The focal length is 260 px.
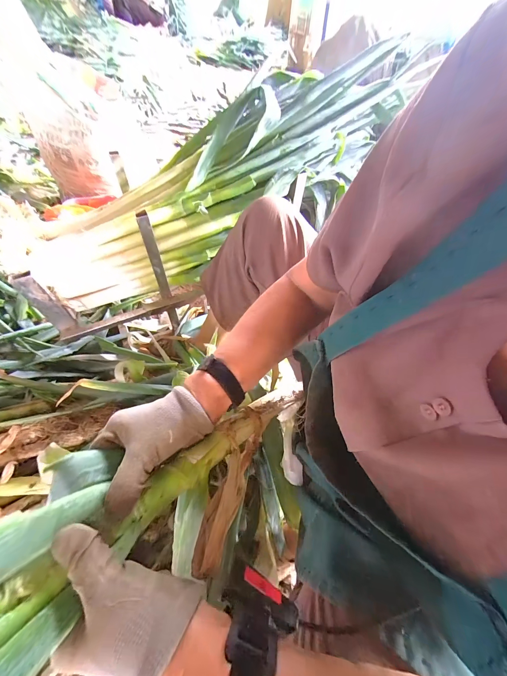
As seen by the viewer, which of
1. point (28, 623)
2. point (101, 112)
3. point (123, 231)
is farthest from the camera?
point (101, 112)

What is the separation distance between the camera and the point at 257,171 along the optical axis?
1.895 feet

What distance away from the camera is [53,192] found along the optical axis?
1.18 m

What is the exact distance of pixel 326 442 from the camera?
0.24m

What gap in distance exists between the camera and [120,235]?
0.58 m

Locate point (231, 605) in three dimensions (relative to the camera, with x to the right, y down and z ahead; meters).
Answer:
(-0.020, 0.242, 0.237)

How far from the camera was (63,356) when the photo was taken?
2.483ft

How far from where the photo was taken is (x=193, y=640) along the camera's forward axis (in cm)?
17.7

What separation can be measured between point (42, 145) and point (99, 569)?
4.295 ft

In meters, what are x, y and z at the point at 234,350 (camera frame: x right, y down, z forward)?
(-0.023, 0.015, 0.312)

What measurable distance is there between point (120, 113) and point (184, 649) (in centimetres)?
162.3

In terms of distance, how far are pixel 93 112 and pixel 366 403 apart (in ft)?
4.32

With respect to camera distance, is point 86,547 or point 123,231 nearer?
point 86,547

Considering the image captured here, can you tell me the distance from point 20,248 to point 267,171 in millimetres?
564

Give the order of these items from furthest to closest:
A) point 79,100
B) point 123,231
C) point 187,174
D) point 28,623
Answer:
point 79,100
point 187,174
point 123,231
point 28,623

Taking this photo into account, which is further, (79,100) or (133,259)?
(79,100)

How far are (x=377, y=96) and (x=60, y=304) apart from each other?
874 mm

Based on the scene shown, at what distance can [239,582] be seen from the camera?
0.833ft

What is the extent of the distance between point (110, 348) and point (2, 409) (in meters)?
0.27

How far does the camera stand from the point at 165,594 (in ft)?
0.62

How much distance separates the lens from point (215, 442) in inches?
11.43

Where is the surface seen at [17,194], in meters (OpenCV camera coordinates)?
(-0.971, -0.592, 1.078)
